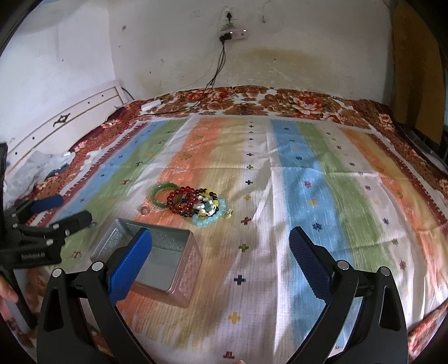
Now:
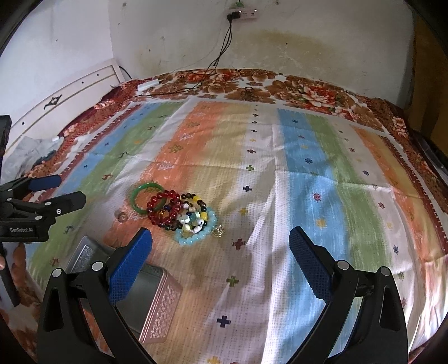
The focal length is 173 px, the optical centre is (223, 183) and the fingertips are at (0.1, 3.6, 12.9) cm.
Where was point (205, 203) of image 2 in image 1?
[216, 194]
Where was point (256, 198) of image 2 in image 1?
[257, 188]
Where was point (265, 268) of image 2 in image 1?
[269, 237]
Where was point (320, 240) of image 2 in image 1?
[314, 216]
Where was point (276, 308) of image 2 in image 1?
[283, 267]
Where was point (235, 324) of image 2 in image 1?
[249, 281]
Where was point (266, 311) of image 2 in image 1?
[274, 268]
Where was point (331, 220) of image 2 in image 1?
[321, 200]
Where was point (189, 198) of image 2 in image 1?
[201, 193]
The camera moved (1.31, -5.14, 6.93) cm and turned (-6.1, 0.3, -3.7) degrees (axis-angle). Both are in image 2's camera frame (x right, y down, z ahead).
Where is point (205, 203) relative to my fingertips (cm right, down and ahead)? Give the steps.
Match in image 1: (216, 194)
Lens distortion: small
Corrected for the turn = (216, 194) rotated by (6.1, -0.3, 3.7) degrees = (215, 175)
Shift in y = 175 - 203 = -28 px
Pixels from centre = 175 - 183 = -8 px
Depth = (focal length * move down - pixels from centre * move ahead) / shift = (173 * (-5.14) - (-8) * 6.93) / (-28) = (-889.22 - (-55.44)) / (-28) = -833.78 / (-28) = 29.8 cm
Right of the camera = (x - centre x) * depth / focal length = (205 - 223) * 29.8 / 173 = -3.1 cm
Down from the camera = (y - centre y) * depth / focal length = (203 - 183) * 29.8 / 173 = 3.4 cm
From the fingertips = (right, down, depth) - fingertips = (-3.1, 3.4, 29.8) - (0.1, 3.6, 12.9) = (-3.2, -0.2, 16.9) cm
Is that point where the fingertips would close? no
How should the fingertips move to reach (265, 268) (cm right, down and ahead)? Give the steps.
Match in image 1: (269, 237)
Lens distortion: too large to triangulate
Depth ~ 20.8 cm
Right of the camera ~ 5.7 cm
Down from the camera ~ 11.5 cm
From the fingertips = (right, down, depth) - fingertips = (5.7, 11.5, 20.8) - (0.1, 3.6, 12.9) = (5.6, 7.9, 7.9) cm
Is that point where the fingertips would close? no
